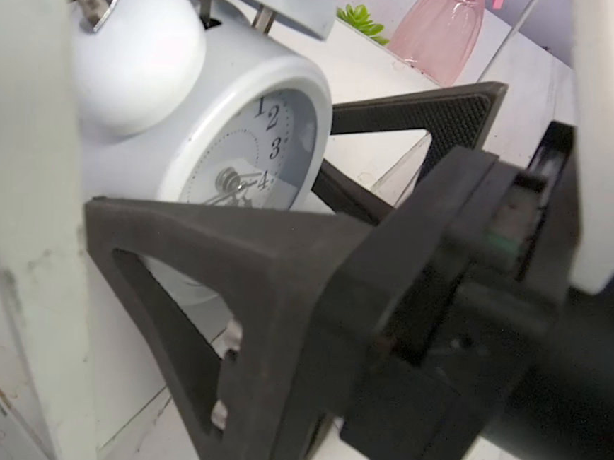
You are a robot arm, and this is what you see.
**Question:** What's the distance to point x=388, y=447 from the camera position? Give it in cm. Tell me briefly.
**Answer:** I'd estimate 9.2 cm.

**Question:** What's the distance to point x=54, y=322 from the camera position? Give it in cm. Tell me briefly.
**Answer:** I'd say 6.0 cm.

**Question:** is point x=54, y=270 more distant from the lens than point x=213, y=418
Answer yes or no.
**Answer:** no

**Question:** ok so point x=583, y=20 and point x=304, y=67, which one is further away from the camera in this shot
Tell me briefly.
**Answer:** The more distant is point x=304, y=67.

